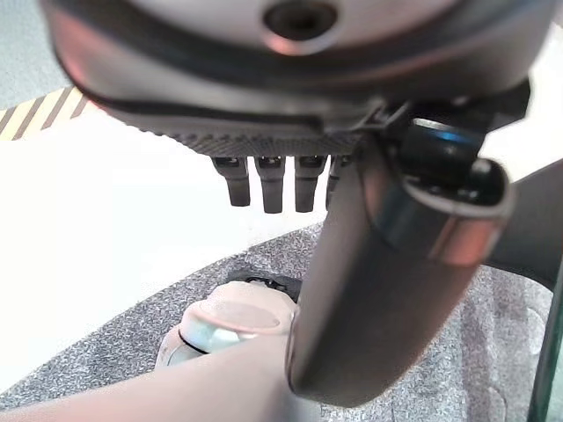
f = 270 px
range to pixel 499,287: 0.574m.
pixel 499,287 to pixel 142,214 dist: 0.751m.
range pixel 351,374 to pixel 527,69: 0.085m.
